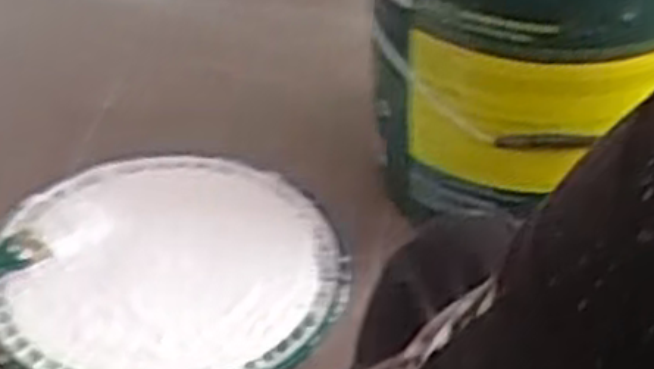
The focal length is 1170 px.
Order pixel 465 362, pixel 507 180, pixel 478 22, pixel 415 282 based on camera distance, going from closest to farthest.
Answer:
pixel 465 362
pixel 415 282
pixel 478 22
pixel 507 180

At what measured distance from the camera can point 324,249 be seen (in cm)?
106.0

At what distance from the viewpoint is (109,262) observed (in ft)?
3.32

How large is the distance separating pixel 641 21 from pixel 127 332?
47.8cm

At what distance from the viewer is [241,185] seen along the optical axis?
1.13 metres

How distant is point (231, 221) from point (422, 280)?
473mm

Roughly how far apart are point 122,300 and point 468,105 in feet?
1.09

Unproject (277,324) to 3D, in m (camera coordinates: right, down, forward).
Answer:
(-0.042, 0.117, 0.974)

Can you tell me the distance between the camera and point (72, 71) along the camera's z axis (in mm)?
1387

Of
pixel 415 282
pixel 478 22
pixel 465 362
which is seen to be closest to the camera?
pixel 465 362

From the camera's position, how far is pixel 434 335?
305 millimetres

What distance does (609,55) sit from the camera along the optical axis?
929mm

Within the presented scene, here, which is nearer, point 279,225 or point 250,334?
point 250,334

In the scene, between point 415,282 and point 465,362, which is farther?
point 415,282

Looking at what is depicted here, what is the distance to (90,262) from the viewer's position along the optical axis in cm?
101.4

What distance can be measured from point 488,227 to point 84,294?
0.44 metres

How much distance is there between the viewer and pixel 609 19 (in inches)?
35.34

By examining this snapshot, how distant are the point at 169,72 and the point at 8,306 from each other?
52.8cm

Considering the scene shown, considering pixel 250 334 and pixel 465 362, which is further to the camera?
pixel 250 334

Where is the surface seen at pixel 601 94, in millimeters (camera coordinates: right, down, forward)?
(220, -72, 942)

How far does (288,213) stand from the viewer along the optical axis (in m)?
1.09

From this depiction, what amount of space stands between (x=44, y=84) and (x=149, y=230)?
1.340 ft

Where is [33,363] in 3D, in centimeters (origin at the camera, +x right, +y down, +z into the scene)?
(-23.6, 14.4, 92.9)
